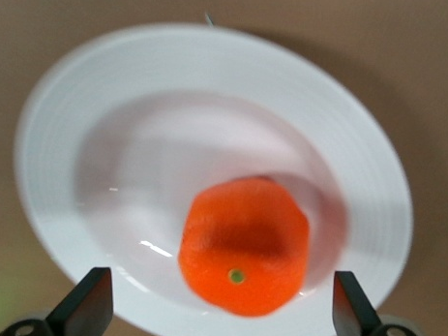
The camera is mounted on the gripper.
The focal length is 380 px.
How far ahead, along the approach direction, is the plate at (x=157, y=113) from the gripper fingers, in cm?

3.7 cm.

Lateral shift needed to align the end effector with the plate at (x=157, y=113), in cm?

Left by 3.6 cm.

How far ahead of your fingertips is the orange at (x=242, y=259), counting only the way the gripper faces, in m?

0.016 m.

